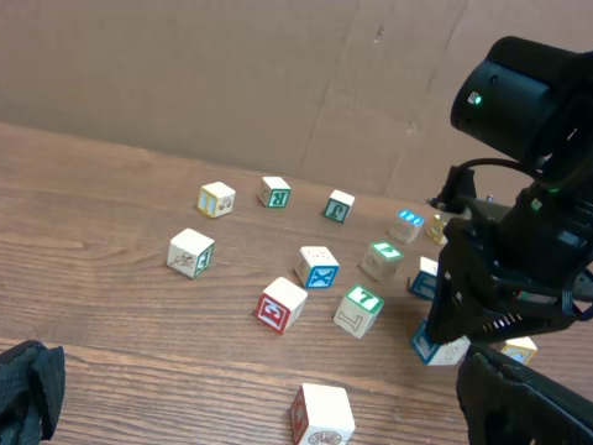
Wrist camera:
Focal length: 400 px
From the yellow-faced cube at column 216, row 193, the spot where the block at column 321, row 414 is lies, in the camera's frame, 8 centimeters to the right, 15 centimeters down and 21 centimeters back.
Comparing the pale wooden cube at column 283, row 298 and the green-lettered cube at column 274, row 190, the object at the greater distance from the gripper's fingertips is the green-lettered cube.
